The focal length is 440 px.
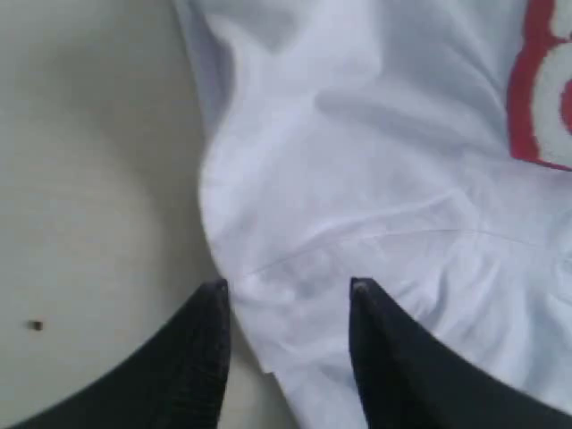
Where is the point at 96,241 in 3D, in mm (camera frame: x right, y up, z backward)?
(-80, -20, -188)

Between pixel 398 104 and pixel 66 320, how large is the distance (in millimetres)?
183

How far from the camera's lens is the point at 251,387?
0.201 meters

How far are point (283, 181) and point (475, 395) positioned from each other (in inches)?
5.58

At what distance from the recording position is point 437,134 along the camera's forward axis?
0.761ft

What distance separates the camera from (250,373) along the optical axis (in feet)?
0.659

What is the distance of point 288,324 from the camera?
0.187m

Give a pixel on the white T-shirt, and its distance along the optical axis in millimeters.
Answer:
(357, 179), 217 millimeters

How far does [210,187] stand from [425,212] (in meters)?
0.115

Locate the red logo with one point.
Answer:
(536, 99)

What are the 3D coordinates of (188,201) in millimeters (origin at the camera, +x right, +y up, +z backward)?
(-43, -3, -199)

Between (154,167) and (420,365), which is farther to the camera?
(154,167)

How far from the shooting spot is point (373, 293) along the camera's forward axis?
104 millimetres

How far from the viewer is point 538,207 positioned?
0.806 ft

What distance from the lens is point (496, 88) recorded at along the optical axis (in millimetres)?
243

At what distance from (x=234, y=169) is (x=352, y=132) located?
7.1cm

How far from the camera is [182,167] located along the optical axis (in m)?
0.199

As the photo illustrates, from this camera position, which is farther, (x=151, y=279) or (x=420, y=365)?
(x=151, y=279)

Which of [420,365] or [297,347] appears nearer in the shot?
[420,365]
